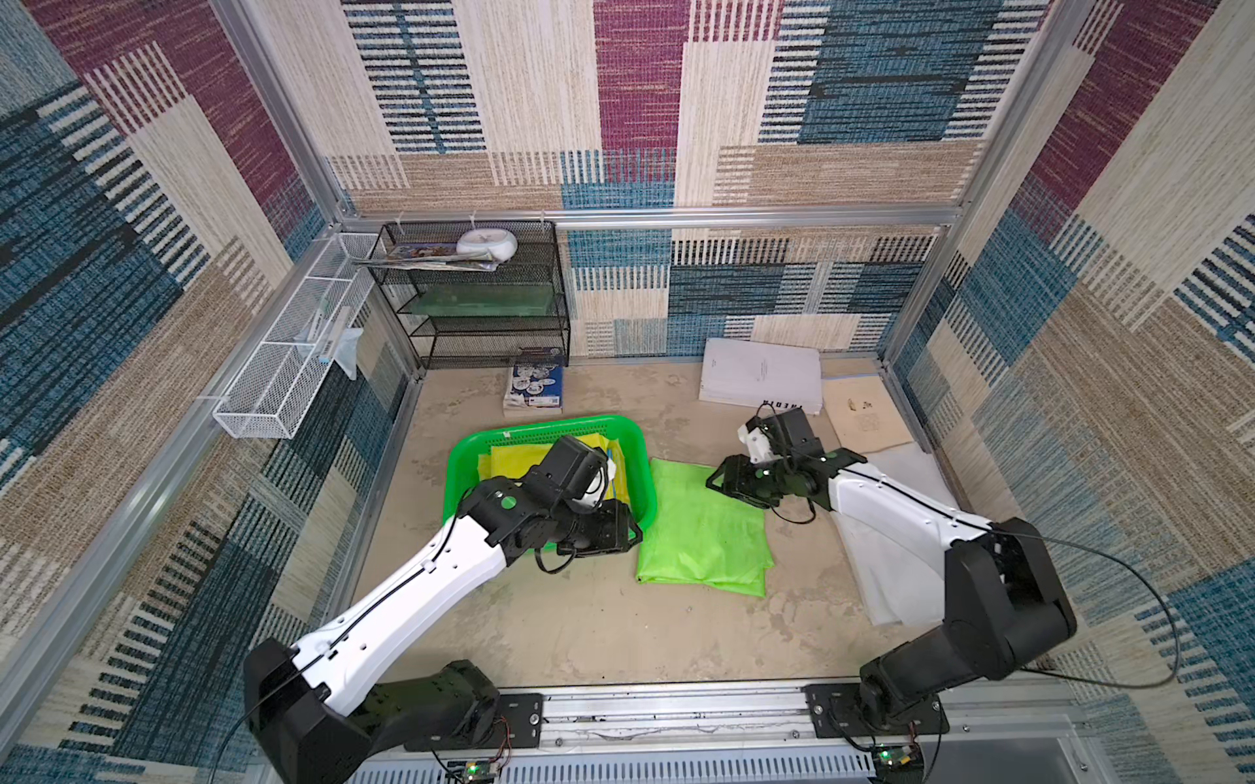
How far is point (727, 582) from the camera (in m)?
0.87
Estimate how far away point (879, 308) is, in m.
1.17
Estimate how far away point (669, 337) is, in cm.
122.0
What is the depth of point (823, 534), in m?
0.95
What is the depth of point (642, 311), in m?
1.17
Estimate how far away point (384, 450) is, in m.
1.13
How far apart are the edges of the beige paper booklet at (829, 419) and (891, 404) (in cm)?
15.6
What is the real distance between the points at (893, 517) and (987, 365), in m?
0.58
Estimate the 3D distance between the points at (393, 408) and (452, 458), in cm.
33.2
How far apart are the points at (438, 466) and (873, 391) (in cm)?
99.0
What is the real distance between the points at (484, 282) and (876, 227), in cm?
83.3
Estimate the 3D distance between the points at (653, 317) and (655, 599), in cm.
63.1
